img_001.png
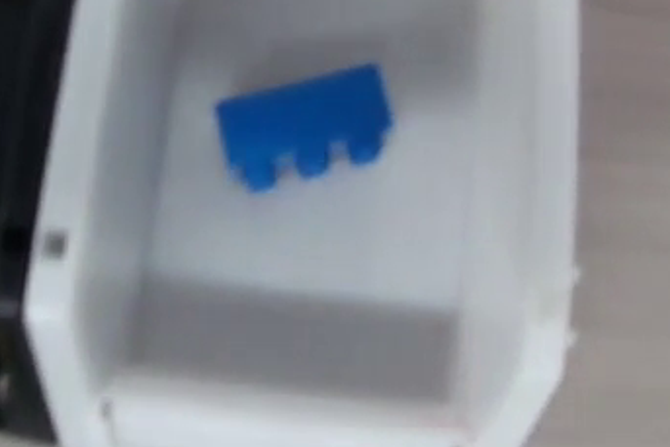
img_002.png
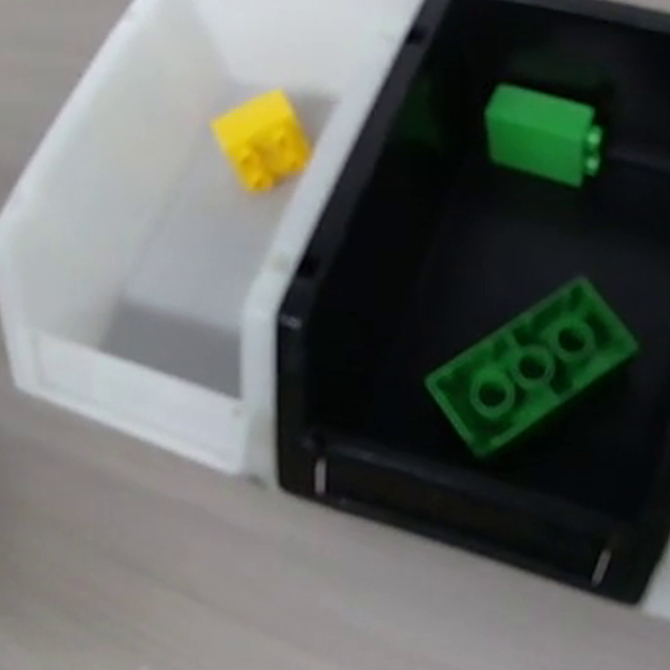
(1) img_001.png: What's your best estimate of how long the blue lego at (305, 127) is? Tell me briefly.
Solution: Somewhere around 47 millimetres.
